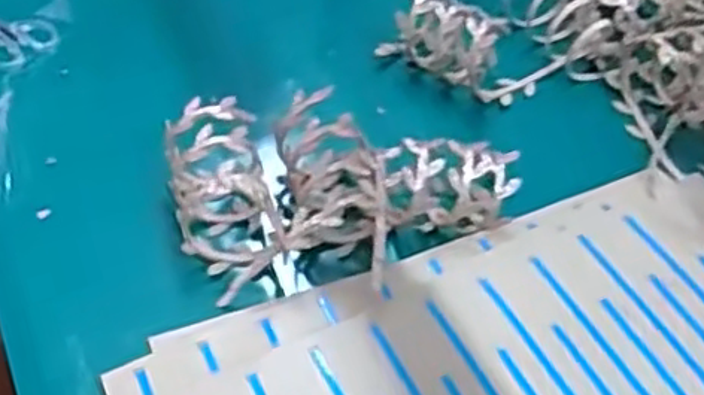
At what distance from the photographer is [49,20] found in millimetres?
839

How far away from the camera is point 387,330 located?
0.609 m

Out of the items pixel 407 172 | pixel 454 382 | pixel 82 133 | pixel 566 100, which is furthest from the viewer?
pixel 566 100

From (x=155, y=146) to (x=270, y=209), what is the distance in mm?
120

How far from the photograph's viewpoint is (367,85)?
2.710 feet

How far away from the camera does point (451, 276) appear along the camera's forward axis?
0.652 meters

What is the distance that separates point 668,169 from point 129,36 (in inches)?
20.05

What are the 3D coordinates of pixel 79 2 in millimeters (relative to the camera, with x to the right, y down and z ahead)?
(-271, -194, 865)

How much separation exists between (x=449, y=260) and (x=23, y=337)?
32.1cm

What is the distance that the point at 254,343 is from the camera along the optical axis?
1.982 ft

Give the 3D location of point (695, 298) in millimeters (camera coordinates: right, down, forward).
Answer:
(253, 75, 656)

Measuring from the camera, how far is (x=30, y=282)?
66.3 cm

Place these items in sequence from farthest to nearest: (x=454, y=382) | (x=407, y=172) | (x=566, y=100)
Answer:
(x=566, y=100) → (x=407, y=172) → (x=454, y=382)

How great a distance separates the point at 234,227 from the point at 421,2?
0.894 feet

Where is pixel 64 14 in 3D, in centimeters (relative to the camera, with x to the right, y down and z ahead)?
(-28.1, -18.0, 85.2)

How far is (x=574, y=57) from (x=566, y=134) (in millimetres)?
80

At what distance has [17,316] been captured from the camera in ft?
2.126

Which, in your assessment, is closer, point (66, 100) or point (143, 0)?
point (66, 100)

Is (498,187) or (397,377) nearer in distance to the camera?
(397,377)

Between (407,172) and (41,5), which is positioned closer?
(407,172)

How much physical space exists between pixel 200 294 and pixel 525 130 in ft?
1.117

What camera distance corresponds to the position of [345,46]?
0.832 m

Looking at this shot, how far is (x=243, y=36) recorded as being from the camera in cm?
85.0
